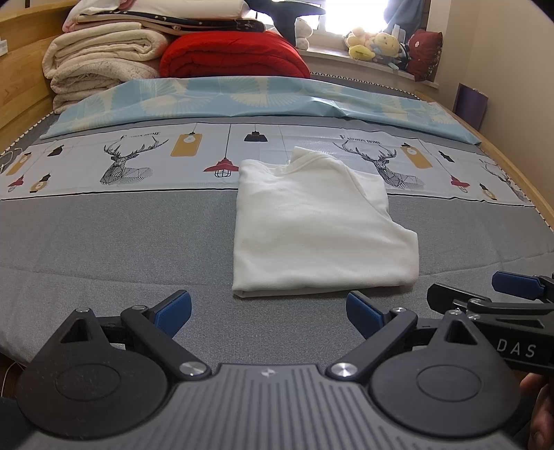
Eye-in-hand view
depth to point (131, 216):
39 cm
camera-to-grey bed cover at (121, 249) distance:
34 cm
measured depth of the deer-print sheet at (139, 163):
51 cm
the blue patterned sheet at (242, 97) depth:
77 cm
viewer distance to point (479, 271):
35 cm
the red quilt at (232, 55) distance from viewpoint:
75 cm
